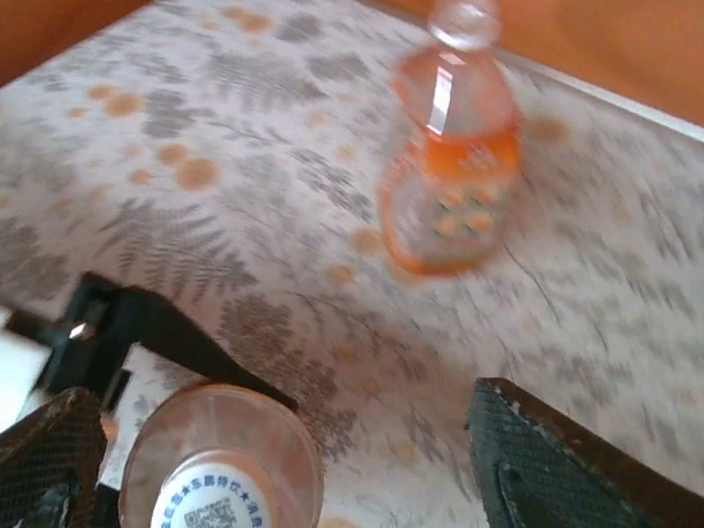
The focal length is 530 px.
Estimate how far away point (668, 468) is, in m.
0.308
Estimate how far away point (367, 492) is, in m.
0.318
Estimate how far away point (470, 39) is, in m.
0.271
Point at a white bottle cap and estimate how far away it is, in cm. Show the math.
Position in the image: (215, 501)
Opposite edges: (157, 499), (273, 499)
Span in pixels = 273 − 157 = 116 px
Real span ≈ 2.8 cm
Distance = focal length × real span / span in pixels = 530 × 2.8 / 116 = 12.8 cm
